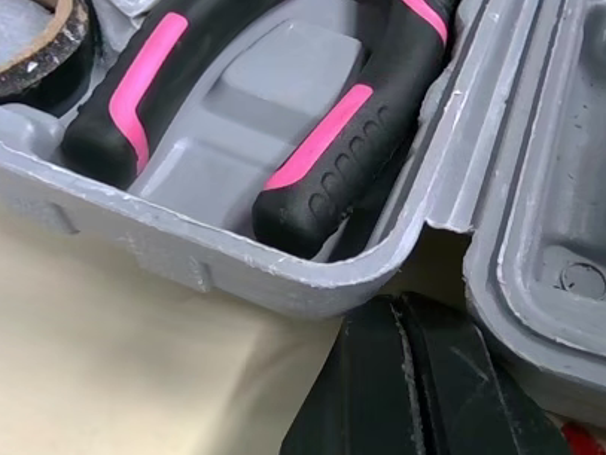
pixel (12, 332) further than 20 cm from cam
no
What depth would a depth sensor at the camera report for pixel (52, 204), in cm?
9.1
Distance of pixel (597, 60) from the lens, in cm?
11.3
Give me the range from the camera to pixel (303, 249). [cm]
8.9
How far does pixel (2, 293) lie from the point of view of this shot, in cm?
10.3
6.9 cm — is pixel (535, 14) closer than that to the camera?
no
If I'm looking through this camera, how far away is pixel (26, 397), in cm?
9.4
